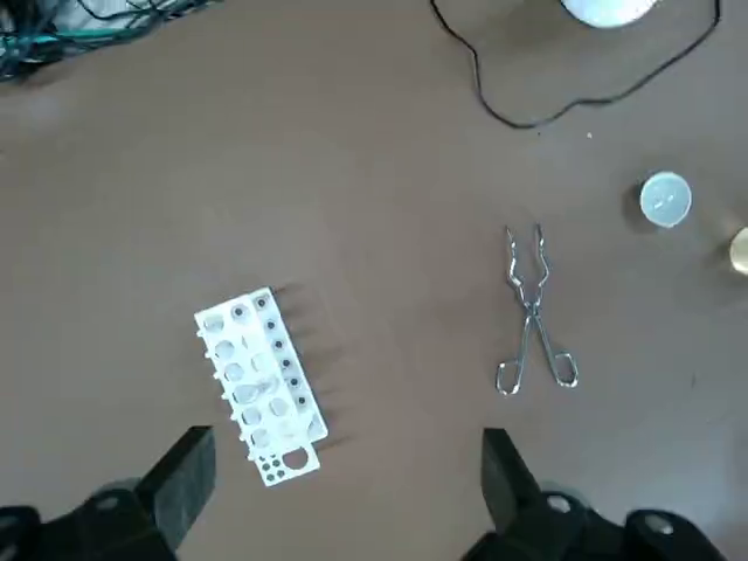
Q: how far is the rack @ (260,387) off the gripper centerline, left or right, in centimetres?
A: left: 13.3
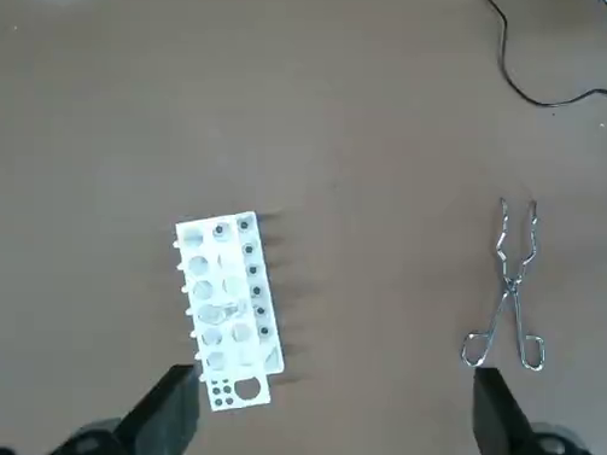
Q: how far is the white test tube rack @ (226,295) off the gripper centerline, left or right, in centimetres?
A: left: 15.6
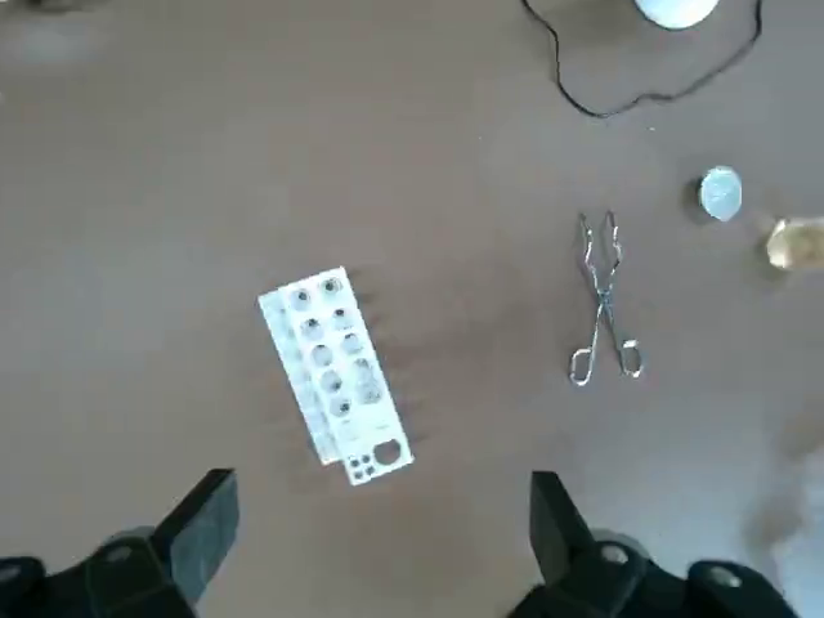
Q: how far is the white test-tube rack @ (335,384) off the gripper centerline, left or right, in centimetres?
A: left: 7.9
